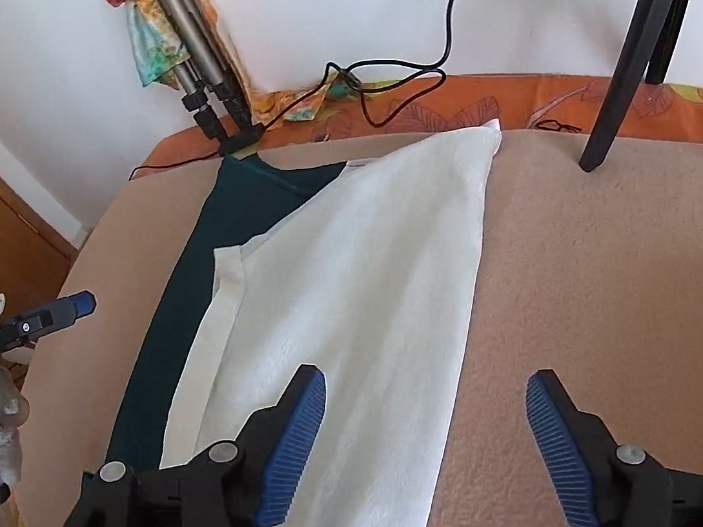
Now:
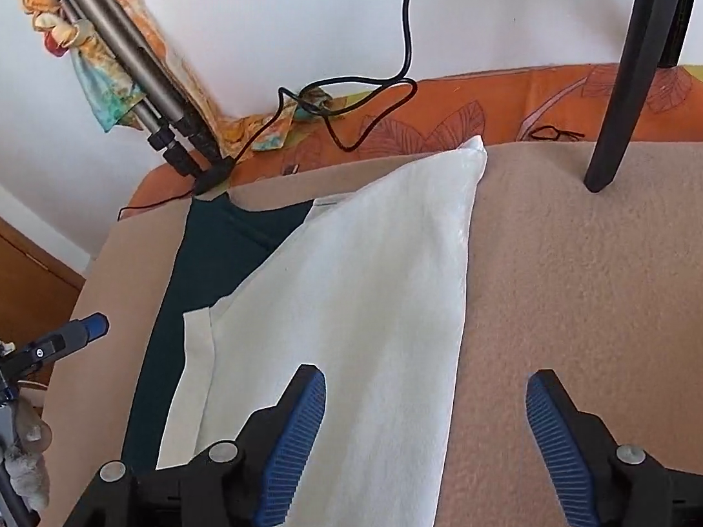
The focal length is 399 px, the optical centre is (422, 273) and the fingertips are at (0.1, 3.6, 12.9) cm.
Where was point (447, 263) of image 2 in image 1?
[469, 207]
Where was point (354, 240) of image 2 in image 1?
[386, 192]
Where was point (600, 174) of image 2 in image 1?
[592, 157]
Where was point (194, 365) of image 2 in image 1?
[222, 296]
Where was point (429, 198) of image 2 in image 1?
[457, 160]
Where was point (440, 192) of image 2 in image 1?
[466, 157]
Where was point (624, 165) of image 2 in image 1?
[612, 151]
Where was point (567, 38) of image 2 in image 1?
[574, 52]
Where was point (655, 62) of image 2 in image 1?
[642, 75]
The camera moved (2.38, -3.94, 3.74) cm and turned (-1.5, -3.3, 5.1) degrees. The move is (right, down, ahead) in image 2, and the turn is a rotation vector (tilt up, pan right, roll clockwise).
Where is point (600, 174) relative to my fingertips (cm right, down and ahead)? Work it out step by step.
Same point in image 1: (592, 157)
Lens distortion: too large to triangulate
Depth ≈ 18.1 cm
Right of the camera ≈ 8.9 cm
Down from the camera ≈ -5.0 cm
From the fingertips = (right, down, depth) - fingertips = (8.9, -5.0, 18.1) - (0.1, 3.6, 12.9) = (8.8, -8.6, 5.2) cm
Between the fingers? no
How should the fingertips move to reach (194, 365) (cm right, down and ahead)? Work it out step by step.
Same point in image 1: (222, 296)
Lens distortion: too large to triangulate
Depth ≈ 20.6 cm
Right of the camera ≈ -13.7 cm
Down from the camera ≈ 5.5 cm
From the fingertips = (right, down, depth) - fingertips = (-13.7, 5.5, 20.6) - (0.1, 3.6, 12.9) = (-13.8, 1.9, 7.7) cm
Between the fingers? no
